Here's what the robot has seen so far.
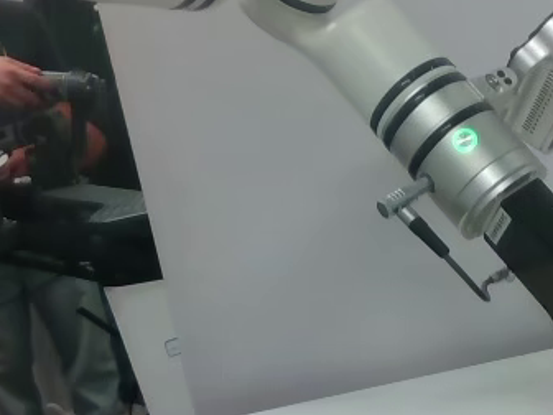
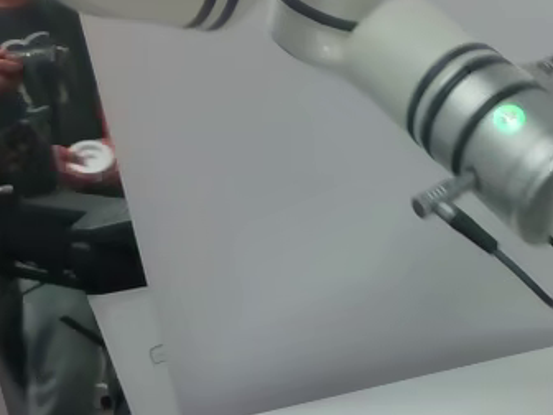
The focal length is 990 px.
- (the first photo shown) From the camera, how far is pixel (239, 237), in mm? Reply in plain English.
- The distance from the camera to pixel (239, 237) is 798 millimeters.
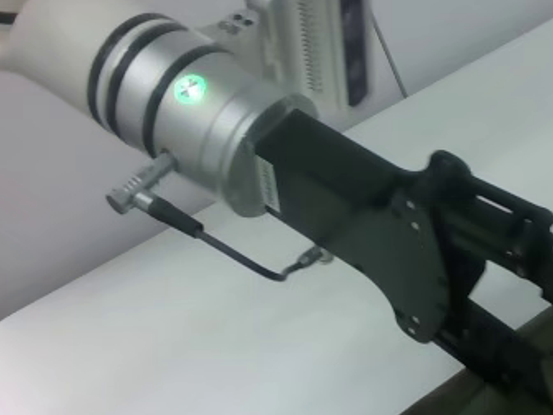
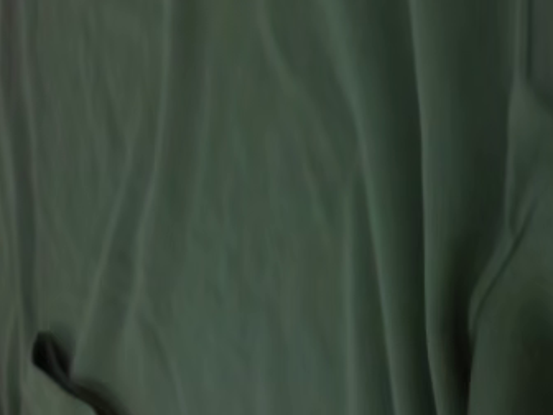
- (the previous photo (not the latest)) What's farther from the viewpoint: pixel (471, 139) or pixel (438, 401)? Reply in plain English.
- Comparing how far pixel (471, 139) and pixel (438, 401) are from the camera, the farther is pixel (471, 139).
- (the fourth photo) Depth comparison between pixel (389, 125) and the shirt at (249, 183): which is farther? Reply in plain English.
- In terms of distance to the camera, between pixel (389, 125) and the shirt at (249, 183) the larger belongs to the shirt at (249, 183).
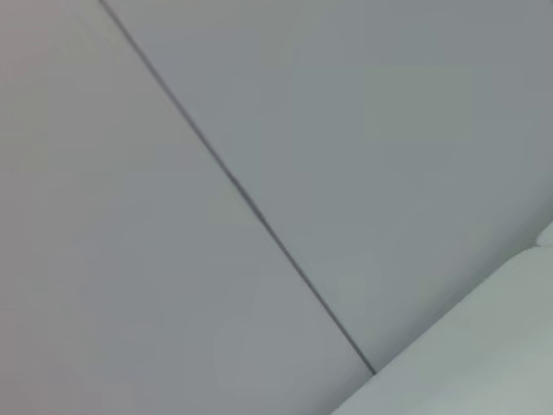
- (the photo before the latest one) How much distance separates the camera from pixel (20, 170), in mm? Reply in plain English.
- The depth of pixel (20, 170) is 516 millimeters.
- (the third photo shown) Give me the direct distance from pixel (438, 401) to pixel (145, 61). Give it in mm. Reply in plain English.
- The 3D distance between pixel (438, 401) and pixel (145, 61) comes to 188 millimeters.
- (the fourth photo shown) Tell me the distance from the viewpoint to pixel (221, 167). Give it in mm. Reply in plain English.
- As far as I can tell, pixel (221, 167) is 356 millimeters from the camera.
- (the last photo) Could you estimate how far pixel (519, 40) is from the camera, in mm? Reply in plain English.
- Seen from the camera, pixel (519, 40) lies at a depth of 1011 millimeters.
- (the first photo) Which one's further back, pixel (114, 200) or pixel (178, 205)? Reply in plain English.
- When pixel (114, 200) and pixel (178, 205) are compared by camera distance, the farther is pixel (114, 200).
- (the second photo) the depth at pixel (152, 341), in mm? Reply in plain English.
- Looking through the camera, pixel (152, 341) is about 1684 millimeters away.
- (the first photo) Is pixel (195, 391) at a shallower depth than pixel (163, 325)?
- yes
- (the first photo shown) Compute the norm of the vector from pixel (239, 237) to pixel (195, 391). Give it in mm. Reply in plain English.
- Between pixel (239, 237) and pixel (195, 391), the distance is 135 millimeters.
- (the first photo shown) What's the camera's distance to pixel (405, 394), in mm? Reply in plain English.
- Pixel (405, 394) lies at roughly 752 millimeters from the camera.
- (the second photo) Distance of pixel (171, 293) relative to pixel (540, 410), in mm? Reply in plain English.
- The straight-line distance between pixel (540, 410) and pixel (171, 293) is 309 millimeters.
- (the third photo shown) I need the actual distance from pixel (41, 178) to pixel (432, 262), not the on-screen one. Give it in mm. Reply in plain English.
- Going straight from pixel (41, 178) to pixel (432, 262) covers 517 millimeters.
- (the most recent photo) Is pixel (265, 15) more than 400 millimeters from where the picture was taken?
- yes
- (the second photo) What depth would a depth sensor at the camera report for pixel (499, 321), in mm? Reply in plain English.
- Pixel (499, 321) is at a depth of 808 millimeters.
